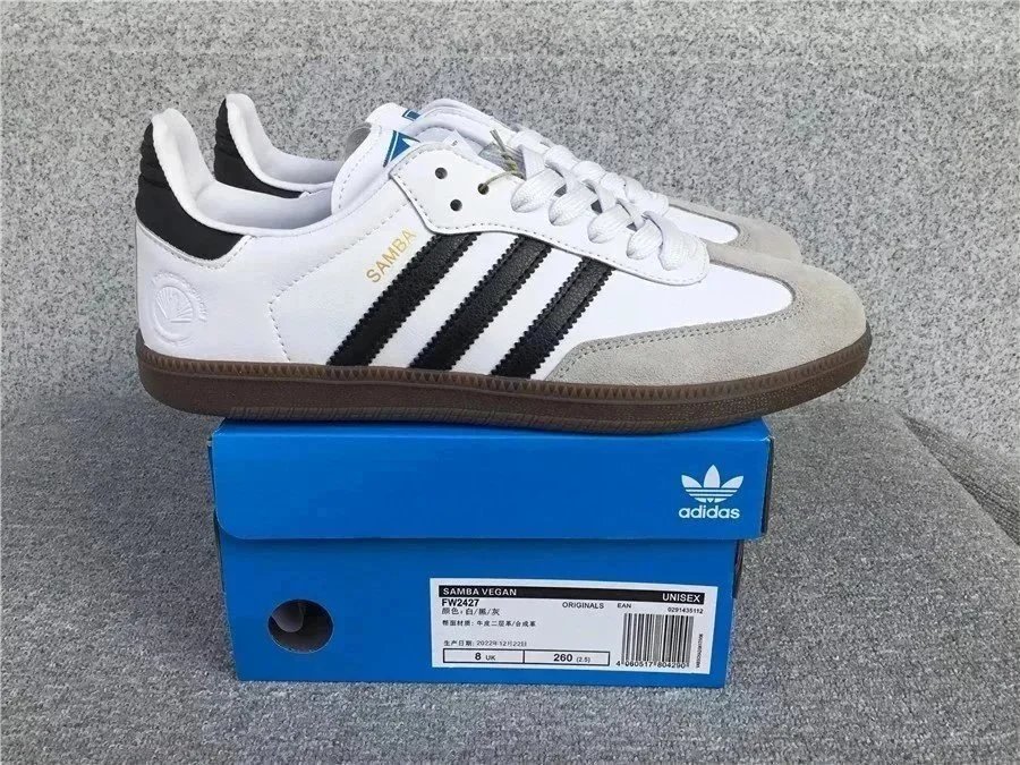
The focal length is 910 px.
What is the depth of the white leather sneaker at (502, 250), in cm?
34.8
